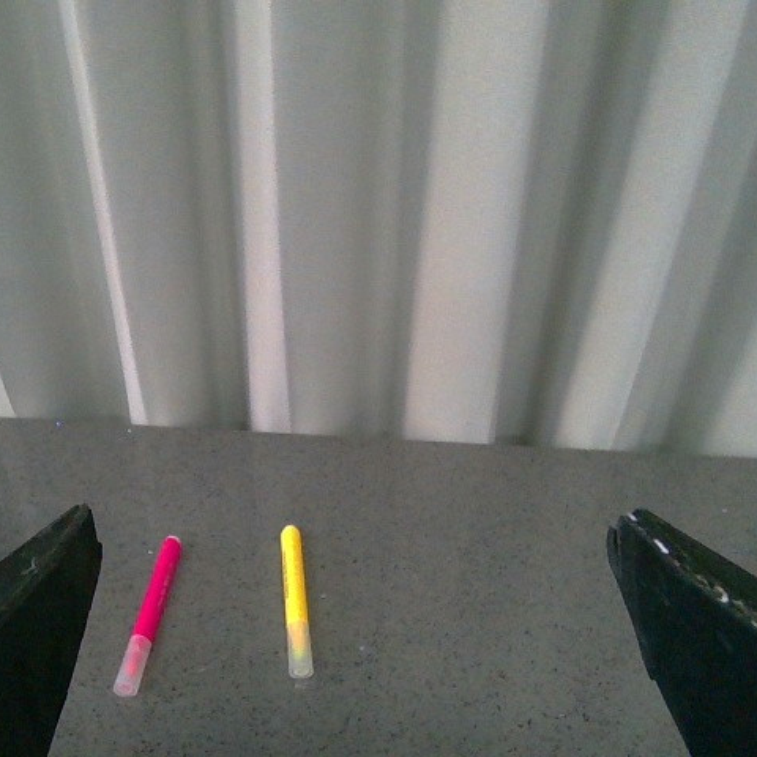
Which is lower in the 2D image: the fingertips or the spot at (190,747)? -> the spot at (190,747)
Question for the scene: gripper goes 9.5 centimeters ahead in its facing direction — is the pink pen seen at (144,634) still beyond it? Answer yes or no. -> yes
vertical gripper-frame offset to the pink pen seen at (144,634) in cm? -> down: 28.5 centimeters
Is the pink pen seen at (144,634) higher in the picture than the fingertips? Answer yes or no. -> no
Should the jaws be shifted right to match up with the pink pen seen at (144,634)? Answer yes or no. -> no
